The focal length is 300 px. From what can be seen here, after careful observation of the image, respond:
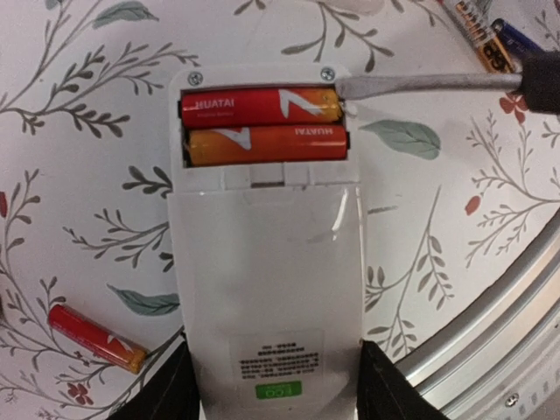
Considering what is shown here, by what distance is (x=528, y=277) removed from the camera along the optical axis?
3.99 inches

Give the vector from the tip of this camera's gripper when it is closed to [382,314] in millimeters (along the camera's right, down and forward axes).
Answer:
(38, -12, 7)

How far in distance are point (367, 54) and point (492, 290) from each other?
107 millimetres

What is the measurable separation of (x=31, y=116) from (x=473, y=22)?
0.169 metres

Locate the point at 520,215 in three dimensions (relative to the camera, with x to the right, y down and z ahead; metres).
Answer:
(0.102, 0.004, 0.097)

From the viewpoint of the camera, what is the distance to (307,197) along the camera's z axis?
0.078 metres

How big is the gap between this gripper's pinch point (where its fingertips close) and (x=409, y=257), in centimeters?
5.7

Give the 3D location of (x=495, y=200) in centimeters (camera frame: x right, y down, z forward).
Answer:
(8.5, -0.2, 9.6)

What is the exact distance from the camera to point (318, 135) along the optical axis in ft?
0.257

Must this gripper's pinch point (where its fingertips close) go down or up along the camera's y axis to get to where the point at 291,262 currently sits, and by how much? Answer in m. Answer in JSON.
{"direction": "up", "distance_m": 0.036}

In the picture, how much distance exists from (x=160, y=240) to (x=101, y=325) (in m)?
0.048

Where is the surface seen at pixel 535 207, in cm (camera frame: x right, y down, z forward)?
(11.3, 0.1, 9.7)

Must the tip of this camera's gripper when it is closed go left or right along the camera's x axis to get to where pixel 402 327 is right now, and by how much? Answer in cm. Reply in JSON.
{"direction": "right", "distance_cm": 4.8}

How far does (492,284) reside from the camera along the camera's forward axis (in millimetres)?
102

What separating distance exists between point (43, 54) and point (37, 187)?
0.053 m

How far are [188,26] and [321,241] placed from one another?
0.080m

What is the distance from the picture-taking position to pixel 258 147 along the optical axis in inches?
3.05

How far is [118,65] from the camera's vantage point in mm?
85

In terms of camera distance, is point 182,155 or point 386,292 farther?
point 386,292

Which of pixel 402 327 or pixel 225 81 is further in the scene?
pixel 402 327

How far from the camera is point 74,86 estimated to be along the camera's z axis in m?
0.085

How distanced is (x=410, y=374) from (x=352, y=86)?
0.116 metres

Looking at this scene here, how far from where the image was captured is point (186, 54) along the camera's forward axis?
0.085 meters

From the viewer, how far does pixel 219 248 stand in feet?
0.254

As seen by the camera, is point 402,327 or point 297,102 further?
point 402,327
